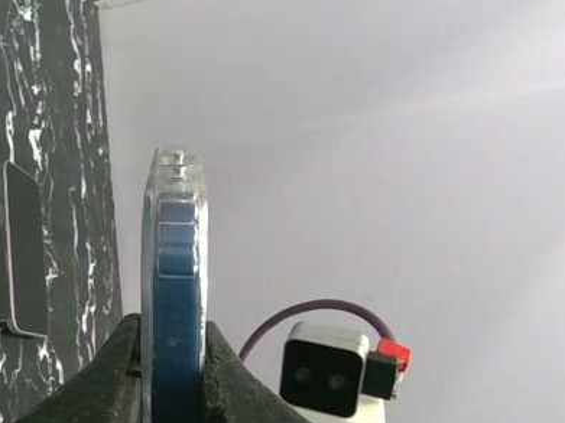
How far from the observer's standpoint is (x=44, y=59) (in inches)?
25.23

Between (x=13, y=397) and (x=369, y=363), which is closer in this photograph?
(x=369, y=363)

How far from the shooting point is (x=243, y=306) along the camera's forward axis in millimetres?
812

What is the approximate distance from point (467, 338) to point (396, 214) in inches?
6.84

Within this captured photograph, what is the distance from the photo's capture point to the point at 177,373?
0.102m

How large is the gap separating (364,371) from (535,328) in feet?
1.724

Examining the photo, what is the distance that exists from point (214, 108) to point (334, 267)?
0.900 ft

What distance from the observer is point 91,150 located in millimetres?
752

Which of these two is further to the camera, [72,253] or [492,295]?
[492,295]

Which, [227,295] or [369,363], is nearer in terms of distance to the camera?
[369,363]

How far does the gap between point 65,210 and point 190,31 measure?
0.383m

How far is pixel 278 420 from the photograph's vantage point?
0.278ft

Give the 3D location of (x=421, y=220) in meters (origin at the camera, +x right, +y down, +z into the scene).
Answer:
(0.170, 0.013, 0.822)

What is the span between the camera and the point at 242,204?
2.765 ft

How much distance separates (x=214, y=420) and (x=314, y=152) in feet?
2.551

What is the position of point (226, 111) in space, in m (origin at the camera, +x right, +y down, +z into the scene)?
(-0.080, -0.137, 0.874)

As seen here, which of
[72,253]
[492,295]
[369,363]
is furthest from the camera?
[492,295]

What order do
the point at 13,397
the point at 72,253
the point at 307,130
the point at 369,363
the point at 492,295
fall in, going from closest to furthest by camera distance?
the point at 369,363
the point at 13,397
the point at 72,253
the point at 492,295
the point at 307,130

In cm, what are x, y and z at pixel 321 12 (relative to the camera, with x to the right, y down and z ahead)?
(5.0, -27.3, 89.9)

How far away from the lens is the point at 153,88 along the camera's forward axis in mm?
888

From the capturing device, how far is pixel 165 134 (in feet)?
2.859

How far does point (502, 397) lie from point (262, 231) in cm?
35.1

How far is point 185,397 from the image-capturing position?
0.335 feet
